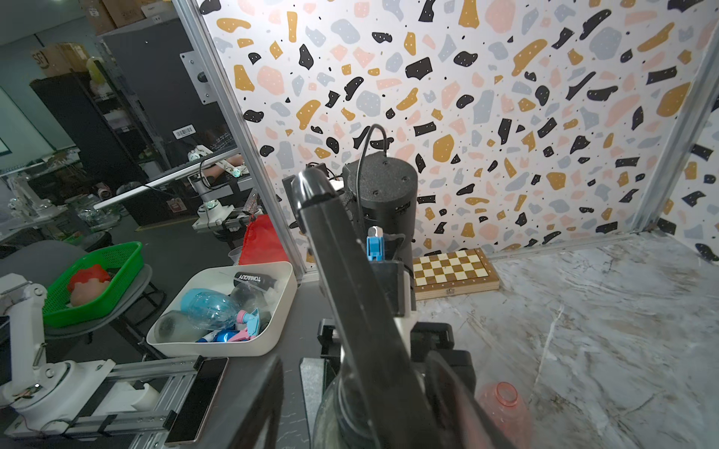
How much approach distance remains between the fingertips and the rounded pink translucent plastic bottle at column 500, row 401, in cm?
15.0 cm
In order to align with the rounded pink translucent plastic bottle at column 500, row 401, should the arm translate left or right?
right
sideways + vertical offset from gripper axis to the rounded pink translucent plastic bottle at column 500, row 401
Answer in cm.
right 20.2 cm, down 27.6 cm
